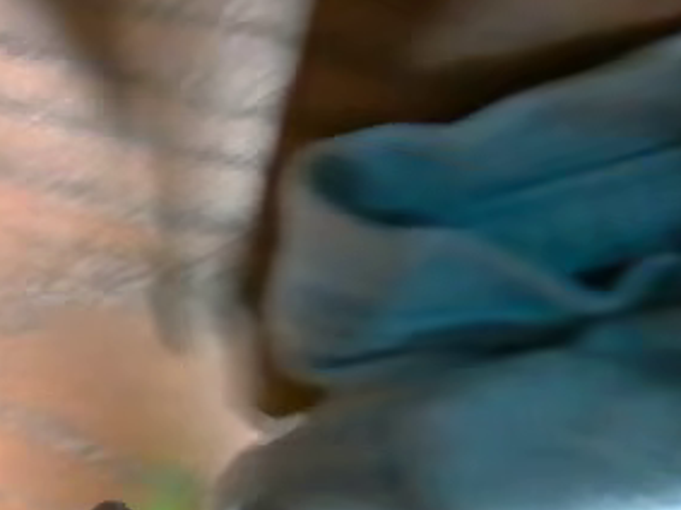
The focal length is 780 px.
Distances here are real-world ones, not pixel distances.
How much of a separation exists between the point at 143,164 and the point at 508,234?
0.039 metres

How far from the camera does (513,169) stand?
3.21 inches

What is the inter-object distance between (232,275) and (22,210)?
0.026m

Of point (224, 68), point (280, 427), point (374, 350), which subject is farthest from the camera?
point (280, 427)

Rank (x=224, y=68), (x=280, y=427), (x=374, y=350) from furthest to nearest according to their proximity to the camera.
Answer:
(x=280, y=427) > (x=374, y=350) > (x=224, y=68)

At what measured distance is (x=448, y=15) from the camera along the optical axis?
0.071m

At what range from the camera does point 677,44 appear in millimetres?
73

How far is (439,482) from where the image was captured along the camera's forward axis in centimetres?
9.8

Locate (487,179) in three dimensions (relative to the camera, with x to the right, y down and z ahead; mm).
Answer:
(14, -8, 82)

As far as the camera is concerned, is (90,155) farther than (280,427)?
No

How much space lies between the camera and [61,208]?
0.280 feet

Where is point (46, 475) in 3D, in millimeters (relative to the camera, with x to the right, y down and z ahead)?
(-51, 39, 130)

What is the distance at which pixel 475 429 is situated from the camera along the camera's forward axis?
95 mm

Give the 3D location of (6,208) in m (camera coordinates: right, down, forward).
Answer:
(-0.038, -0.005, 0.085)

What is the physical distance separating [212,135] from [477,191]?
0.027 m

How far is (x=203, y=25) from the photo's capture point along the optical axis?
7.0cm

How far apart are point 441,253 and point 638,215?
19 millimetres

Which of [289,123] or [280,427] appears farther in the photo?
[280,427]

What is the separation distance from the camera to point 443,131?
0.078 m

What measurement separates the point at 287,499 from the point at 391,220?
0.048m

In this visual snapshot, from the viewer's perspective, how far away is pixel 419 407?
0.319 ft

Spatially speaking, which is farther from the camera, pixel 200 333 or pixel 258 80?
pixel 200 333
